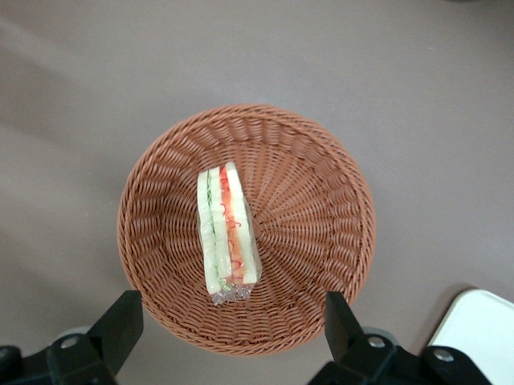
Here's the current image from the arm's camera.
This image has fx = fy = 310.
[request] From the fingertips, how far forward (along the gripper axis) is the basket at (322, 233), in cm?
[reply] 23.0
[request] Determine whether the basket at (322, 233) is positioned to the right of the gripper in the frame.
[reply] yes
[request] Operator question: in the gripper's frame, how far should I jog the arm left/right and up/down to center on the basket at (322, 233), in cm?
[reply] 9.4 to the right and 3.3 down
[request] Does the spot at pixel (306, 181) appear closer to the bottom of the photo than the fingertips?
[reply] no
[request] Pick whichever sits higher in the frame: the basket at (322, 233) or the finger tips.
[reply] the basket at (322, 233)
